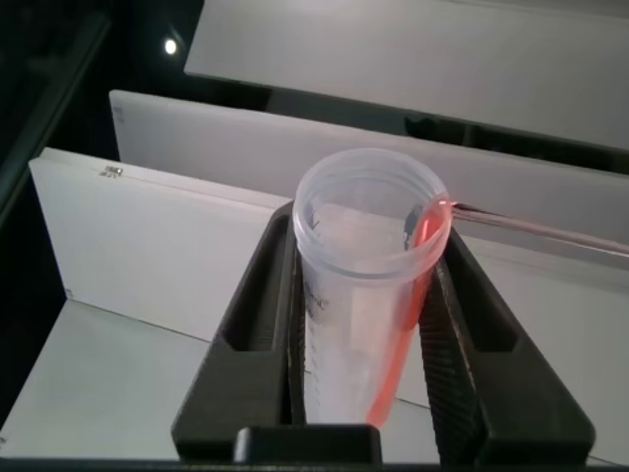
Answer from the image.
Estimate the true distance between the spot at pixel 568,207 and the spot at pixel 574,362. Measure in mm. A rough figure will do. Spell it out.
Three hundred thirty-five millimetres.
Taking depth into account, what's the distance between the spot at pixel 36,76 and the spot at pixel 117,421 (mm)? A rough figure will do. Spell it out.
Two thousand three hundred thirty-eight millimetres.
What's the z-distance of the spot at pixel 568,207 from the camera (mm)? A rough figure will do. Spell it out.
Nine hundred nineteen millimetres.
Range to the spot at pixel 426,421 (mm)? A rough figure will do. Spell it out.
Nine hundred twenty-four millimetres.
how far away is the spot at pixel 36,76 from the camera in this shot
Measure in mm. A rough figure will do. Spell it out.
Two thousand five hundred twenty-four millimetres.
